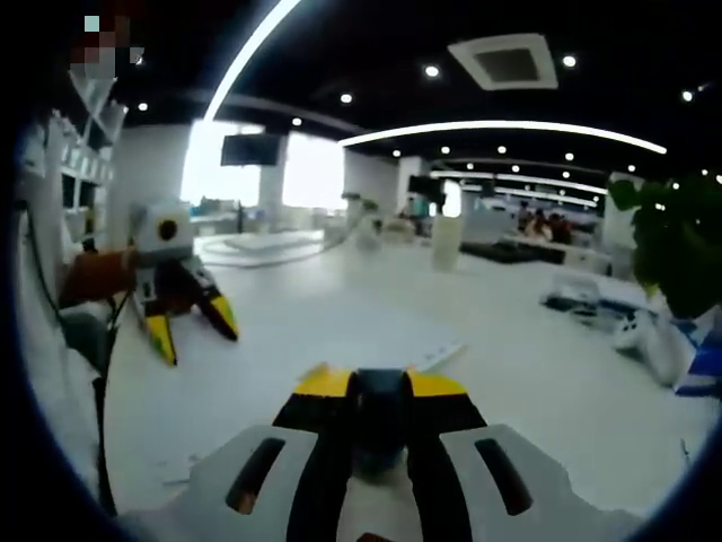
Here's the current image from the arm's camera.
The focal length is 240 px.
What's the z-distance of point column 201, row 101 from the camera? Round it. Don't use digits. two hundred fifty-six centimetres
How far into the scene is point column 319, row 367, counting from the camera? Round it. Don't use digits. eighteen centimetres
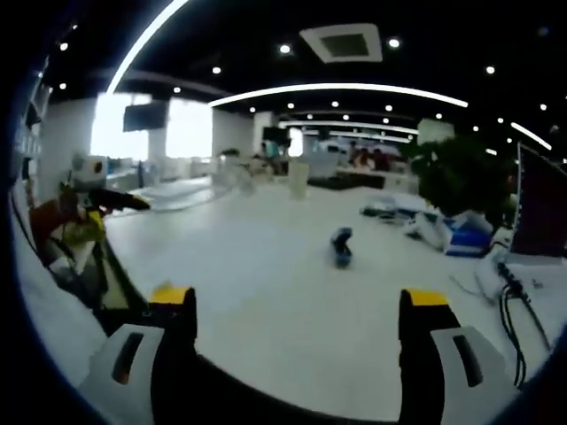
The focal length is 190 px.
What's the z-distance of point column 385, row 141 from the camera? Round it. Don't use digits. five hundred twelve centimetres
How far into the scene is point column 354, row 50, counting from the camera? Round it. Don't use digits. one hundred ninety-five centimetres
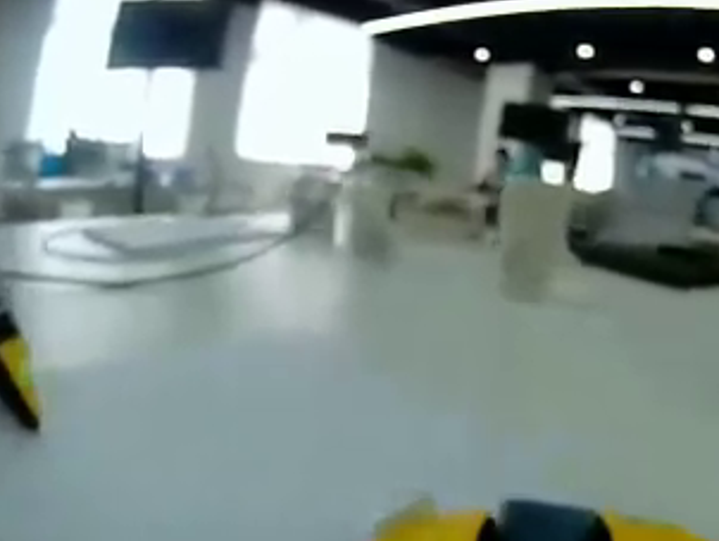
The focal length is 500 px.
What's the z-distance of point column 229, row 72 from the camera? Round it. Don't use digits. four hundred sixty-two centimetres
How far into the scene is point column 382, row 380, counting from the camera? Round it. Don't use digits. thirty centimetres
